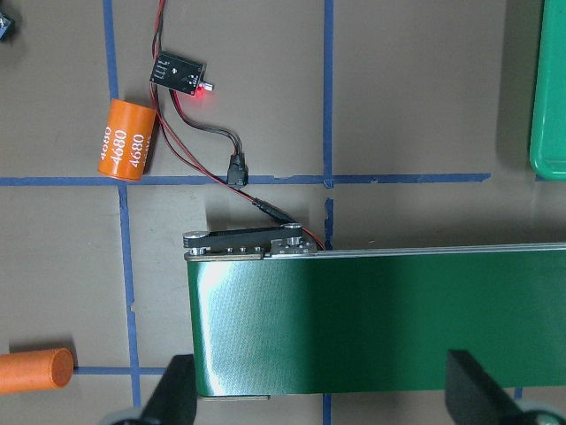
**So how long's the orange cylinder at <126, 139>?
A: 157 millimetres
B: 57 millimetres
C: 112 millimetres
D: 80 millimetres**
D: 80 millimetres

